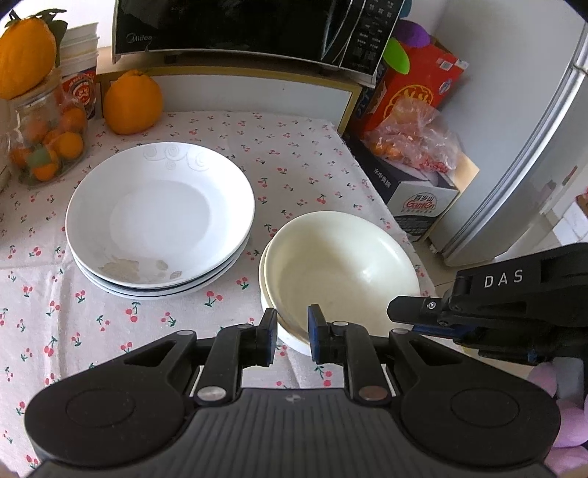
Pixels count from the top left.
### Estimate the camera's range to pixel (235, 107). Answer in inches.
17.8

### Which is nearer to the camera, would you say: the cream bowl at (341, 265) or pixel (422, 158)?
cream bowl at (341, 265)

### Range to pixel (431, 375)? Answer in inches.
2.4

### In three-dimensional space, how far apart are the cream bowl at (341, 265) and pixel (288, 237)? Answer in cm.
5.1

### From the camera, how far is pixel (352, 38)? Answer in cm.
35.1

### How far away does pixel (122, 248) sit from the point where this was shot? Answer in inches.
8.3

